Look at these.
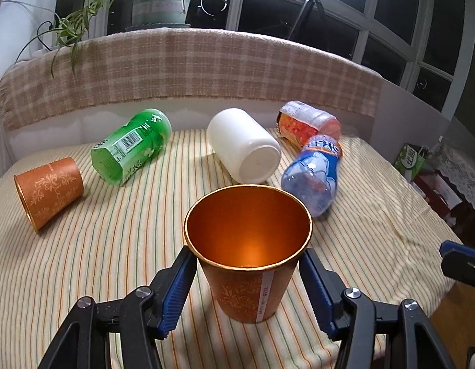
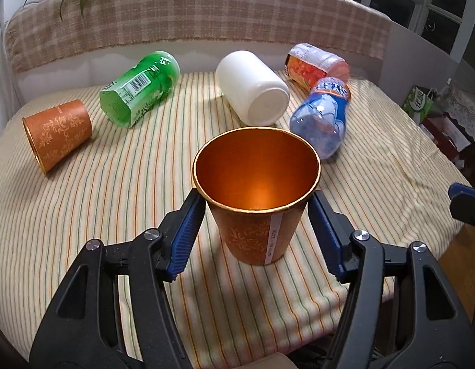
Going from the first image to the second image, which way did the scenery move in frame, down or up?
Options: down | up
up

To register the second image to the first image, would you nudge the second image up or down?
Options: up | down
down

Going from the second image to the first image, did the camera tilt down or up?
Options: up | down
up

